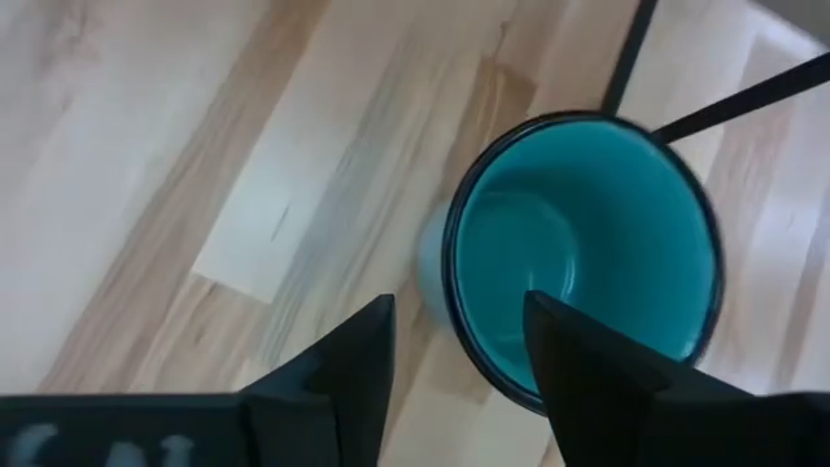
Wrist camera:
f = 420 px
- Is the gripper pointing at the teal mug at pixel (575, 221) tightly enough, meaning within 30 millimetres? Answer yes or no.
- No.
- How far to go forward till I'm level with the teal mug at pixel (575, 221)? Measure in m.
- Roughly 0.123 metres ahead of the tips.
